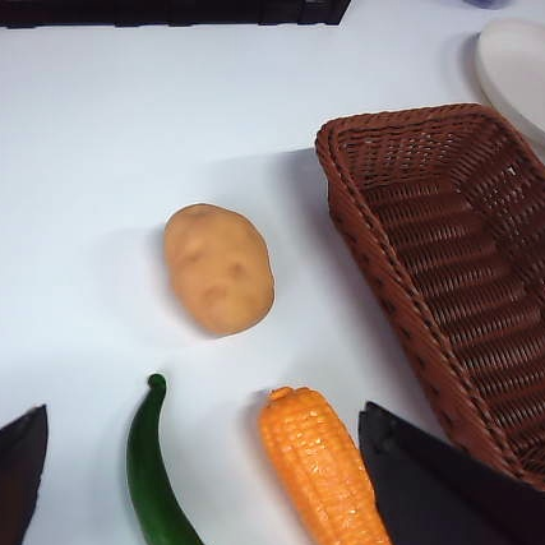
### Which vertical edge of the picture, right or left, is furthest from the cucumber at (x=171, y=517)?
right

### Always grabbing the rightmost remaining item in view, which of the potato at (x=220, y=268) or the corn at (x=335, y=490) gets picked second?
the potato

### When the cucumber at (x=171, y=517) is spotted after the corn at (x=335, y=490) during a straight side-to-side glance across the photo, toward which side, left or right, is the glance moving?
left

